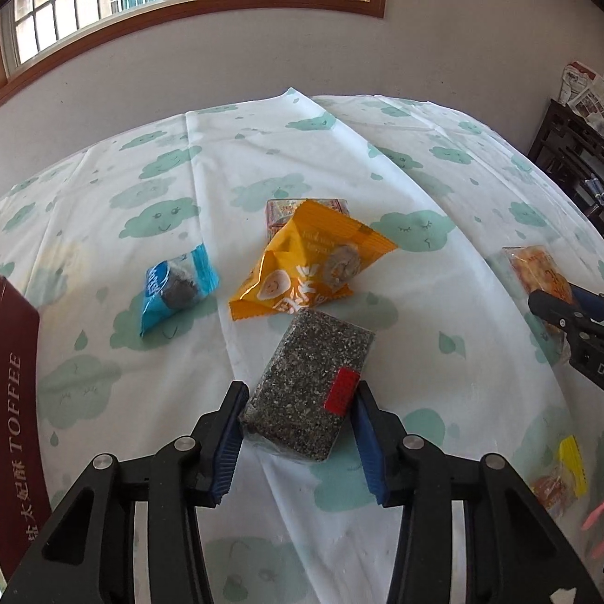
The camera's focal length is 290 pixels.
If you numbered the grey speckled bar and the blue packet near (179, 288) from left to right, which would get number 1: the grey speckled bar or the blue packet near (179, 288)? -> The blue packet
If a horizontal line swept up the image from its bottom edge, which would it touch first, the blue packet near (179, 288) or the grey speckled bar? -> The grey speckled bar
Would the NumPy slice img[:, img.shape[1] // 2:] include the blue packet near (179, 288)? -> No
